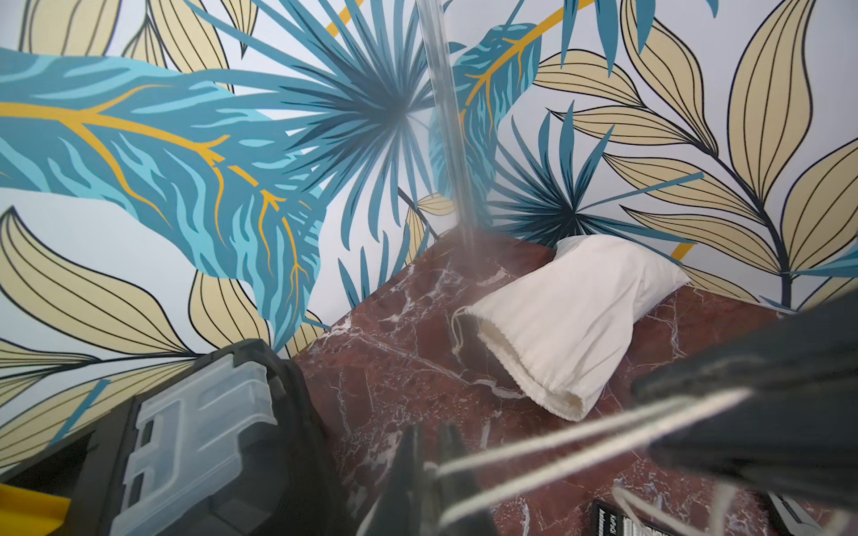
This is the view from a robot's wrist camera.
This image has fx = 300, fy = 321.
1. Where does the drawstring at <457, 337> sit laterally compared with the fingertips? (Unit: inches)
Looks like 1.8 inches right.
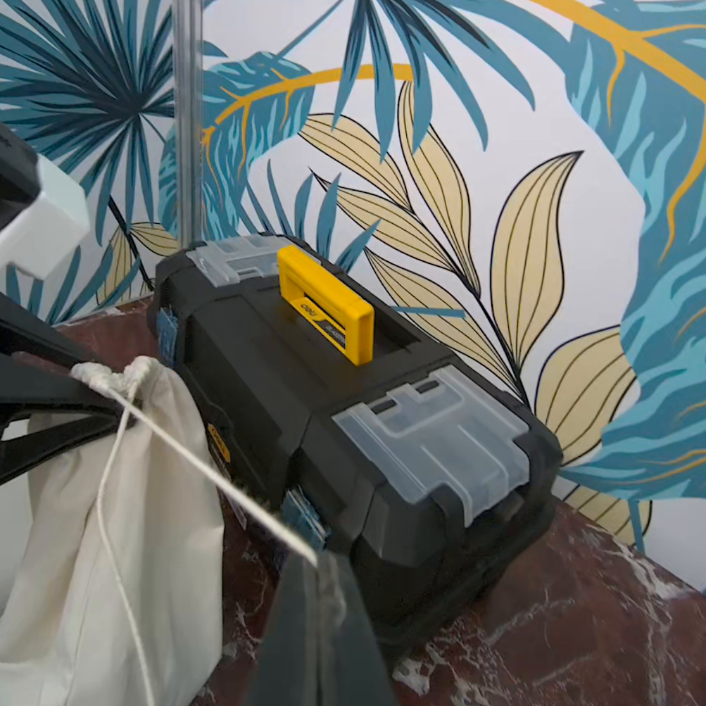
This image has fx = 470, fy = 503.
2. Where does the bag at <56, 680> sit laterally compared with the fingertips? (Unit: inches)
Looks like 4.6 inches left.
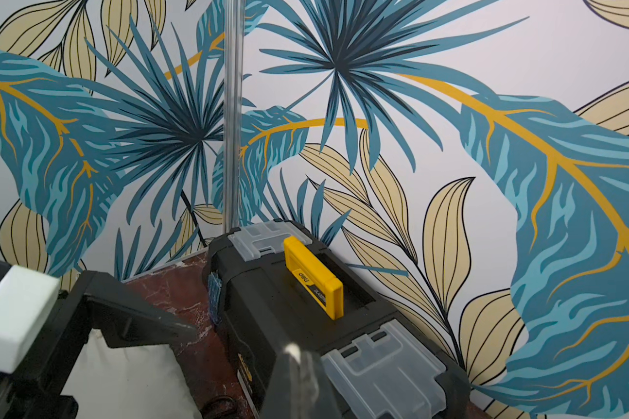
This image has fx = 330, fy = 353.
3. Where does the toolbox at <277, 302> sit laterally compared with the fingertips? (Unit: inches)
Looks like 1.2 inches left.
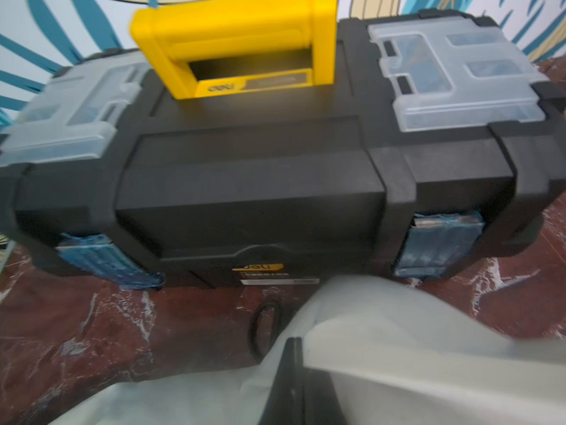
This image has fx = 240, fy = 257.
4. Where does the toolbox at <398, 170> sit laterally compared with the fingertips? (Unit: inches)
Looks like 2.2 inches right.
